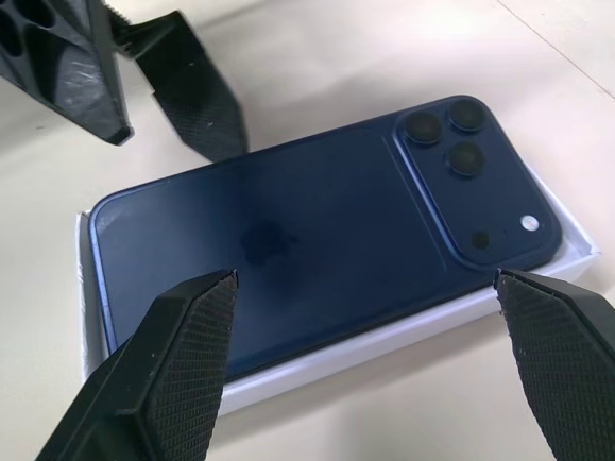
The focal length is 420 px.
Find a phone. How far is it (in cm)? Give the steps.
Pixel: (414, 190)
Edges: (102, 307), (533, 181)
Span in pixels = sqrt((533 - 102)**2 + (307 - 181)**2) = 449 px
Actual span ~ 15.9 cm
Distance from the camera = focal length * actual span / span in pixels = 420 * 15.9 / 449 = 14.9 cm
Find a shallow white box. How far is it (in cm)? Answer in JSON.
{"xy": [577, 252], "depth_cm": 15.5}
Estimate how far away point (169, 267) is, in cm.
14.0
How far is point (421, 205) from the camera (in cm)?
15.4
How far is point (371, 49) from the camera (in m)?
0.242
